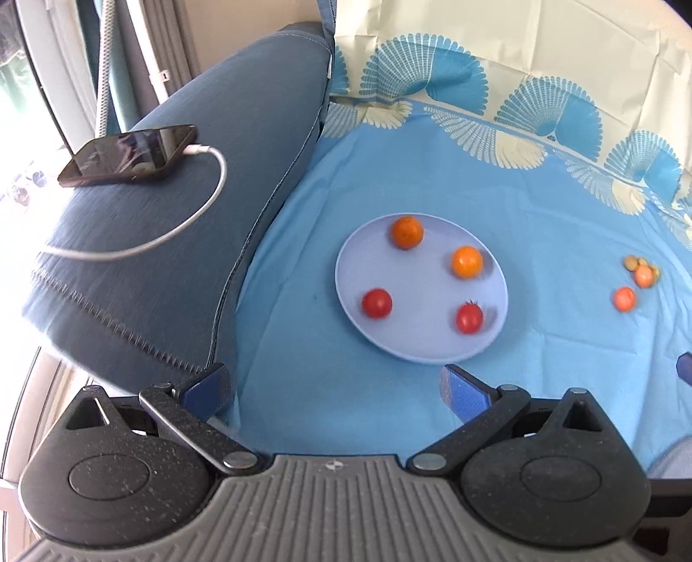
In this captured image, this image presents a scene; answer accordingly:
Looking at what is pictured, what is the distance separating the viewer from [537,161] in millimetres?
499

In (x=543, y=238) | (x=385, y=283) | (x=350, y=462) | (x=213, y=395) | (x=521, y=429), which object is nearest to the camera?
(x=350, y=462)

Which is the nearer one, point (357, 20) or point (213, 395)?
point (213, 395)

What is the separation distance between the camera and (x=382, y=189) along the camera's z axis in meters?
0.44

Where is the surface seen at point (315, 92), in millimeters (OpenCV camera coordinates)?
(-39, -332, 469)

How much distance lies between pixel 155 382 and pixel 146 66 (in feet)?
2.33

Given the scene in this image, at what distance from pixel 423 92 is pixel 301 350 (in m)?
0.54

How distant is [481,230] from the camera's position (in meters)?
0.41

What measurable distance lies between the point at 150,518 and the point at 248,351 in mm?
286

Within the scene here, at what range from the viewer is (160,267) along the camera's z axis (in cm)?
22.0

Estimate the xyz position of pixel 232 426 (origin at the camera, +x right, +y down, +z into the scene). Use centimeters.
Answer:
(-9.7, 12.6, 26.7)

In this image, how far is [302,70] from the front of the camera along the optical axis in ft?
1.43

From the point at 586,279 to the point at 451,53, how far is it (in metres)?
0.46

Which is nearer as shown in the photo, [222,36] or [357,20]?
[357,20]

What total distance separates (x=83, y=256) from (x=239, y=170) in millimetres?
181

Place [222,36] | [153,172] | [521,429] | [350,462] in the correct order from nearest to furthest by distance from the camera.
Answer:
1. [350,462]
2. [521,429]
3. [153,172]
4. [222,36]

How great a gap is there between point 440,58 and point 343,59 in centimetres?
18.6

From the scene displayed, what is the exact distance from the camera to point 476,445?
0.211 feet

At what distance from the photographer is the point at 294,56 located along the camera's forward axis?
43.9 cm

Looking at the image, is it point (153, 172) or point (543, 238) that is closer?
point (153, 172)

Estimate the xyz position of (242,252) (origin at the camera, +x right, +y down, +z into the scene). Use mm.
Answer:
(-104, -41, 341)

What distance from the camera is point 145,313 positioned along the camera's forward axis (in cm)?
20.6

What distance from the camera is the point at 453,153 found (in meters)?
0.49
